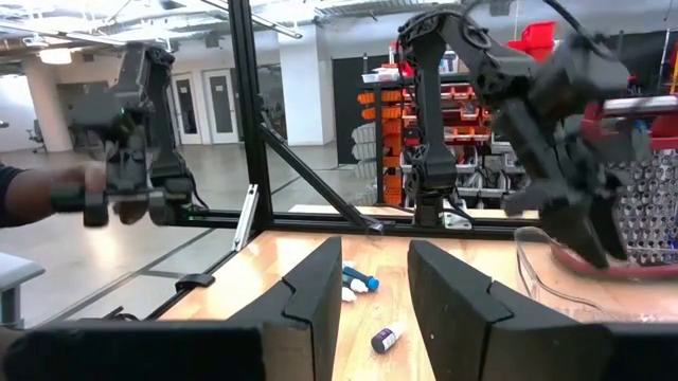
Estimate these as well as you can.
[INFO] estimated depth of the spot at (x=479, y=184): 2.384 m
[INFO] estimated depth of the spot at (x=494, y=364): 0.057 m
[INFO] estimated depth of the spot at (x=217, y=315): 0.476 m
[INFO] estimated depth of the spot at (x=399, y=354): 0.388 m
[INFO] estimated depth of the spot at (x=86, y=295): 2.268 m
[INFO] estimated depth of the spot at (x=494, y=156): 2.206 m
